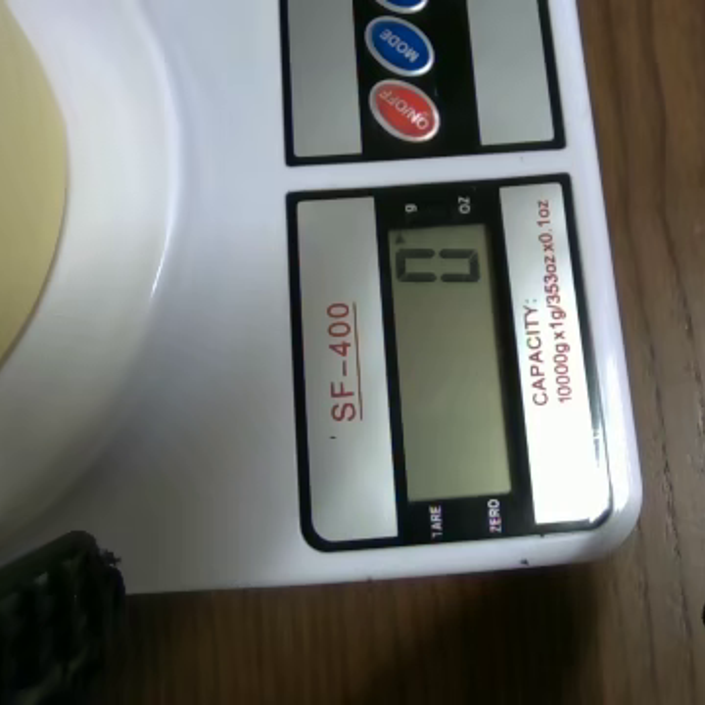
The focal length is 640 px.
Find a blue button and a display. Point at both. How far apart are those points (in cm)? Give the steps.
Blue button: at (400, 46), depth ≈ 13.4 cm
Display: at (439, 255), depth ≈ 12.5 cm
Gap in the image plane ≈ 4.6 cm
Depth gap = 13.4 − 12.5 = 0.9 cm
Distance = √(gap in the image plane² + depth gap²) = √(4.6² + 0.9²) = 4.7 cm
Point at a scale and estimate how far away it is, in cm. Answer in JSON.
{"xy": [318, 365], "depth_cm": 12.0}
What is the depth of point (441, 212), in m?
0.126
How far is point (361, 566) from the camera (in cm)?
11.4
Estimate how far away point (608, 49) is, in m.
0.146
